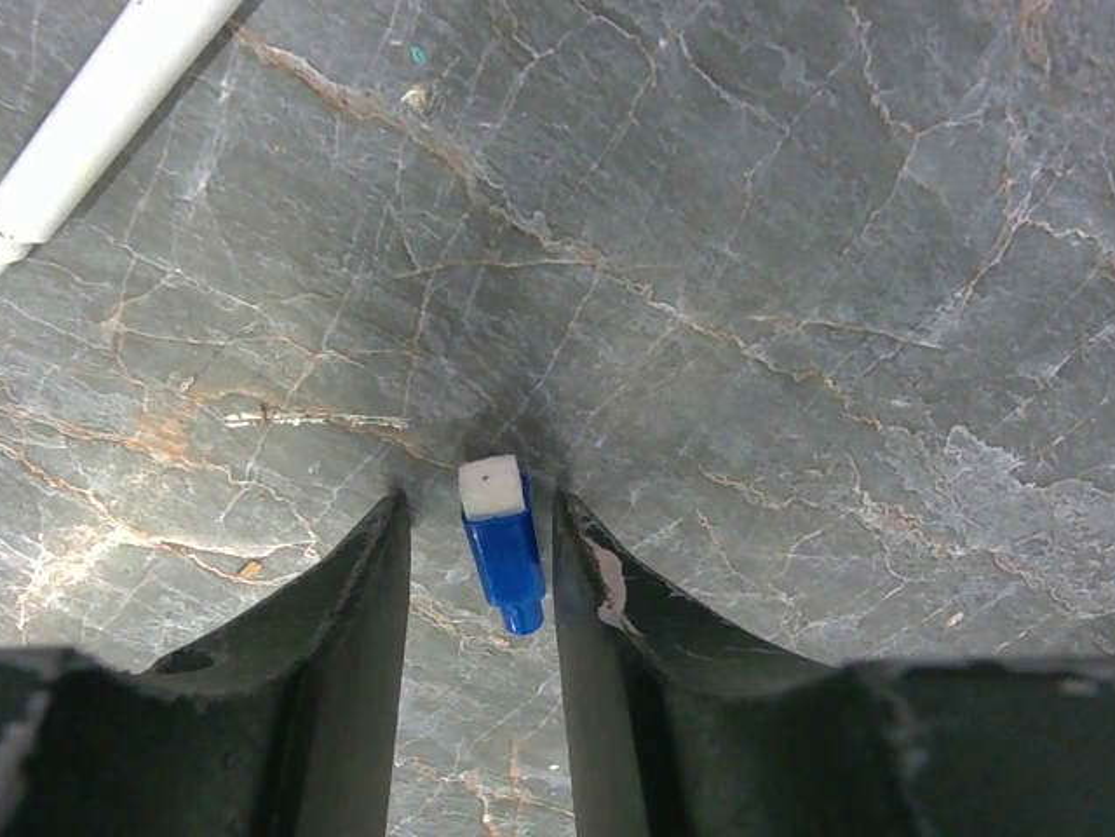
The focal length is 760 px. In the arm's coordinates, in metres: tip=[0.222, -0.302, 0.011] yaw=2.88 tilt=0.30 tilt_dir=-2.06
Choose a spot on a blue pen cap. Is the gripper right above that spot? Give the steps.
Blue pen cap: pixel (500, 543)
Going straight down, the gripper lands at: (477, 514)
Offset right in the image ≈ 0.004 m
Offset up in the image ≈ 0.000 m
Image right, in the arm's axes = (cos(yaw), sin(yaw)) = (cos(2.88), sin(2.88)) = (-0.966, 0.259)
Image up, in the arm's axes = (-sin(yaw), cos(yaw)) = (-0.259, -0.966)
Move = offset right × image right + offset up × image up = 0.004 × (-0.966, 0.259) + 0.000 × (-0.259, -0.966) = (-0.004, 0.001) m
New position = tip + move = (0.222, -0.302) + (-0.004, 0.001) = (0.218, -0.301) m
Distance to move = √((-0.004)² + 0.001²) = 0.004 m
Lined up (within 0.02 m)? 0.004 < 0.02, so yes
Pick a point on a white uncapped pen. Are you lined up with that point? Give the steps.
White uncapped pen: pixel (94, 122)
Going straight down, the gripper lands at: (477, 514)
Offset right in the image ≈ -0.051 m
Offset up in the image ≈ 0.077 m
Image right, in the arm's axes = (cos(yaw), sin(yaw)) = (cos(2.88), sin(2.88)) = (-0.966, 0.259)
Image up, in the arm's axes = (-sin(yaw), cos(yaw)) = (-0.259, -0.966)
Move = offset right × image right + offset up × image up = -0.051 × (-0.966, 0.259) + 0.077 × (-0.259, -0.966) = (0.029, -0.088) m
New position = tip + move = (0.222, -0.302) + (0.029, -0.088) = (0.251, -0.390) m
Distance to move = √(0.029² + (-0.088)²) = 0.093 m
Lined up (within 0.02 m)? 0.093 ≥ 0.02, so no
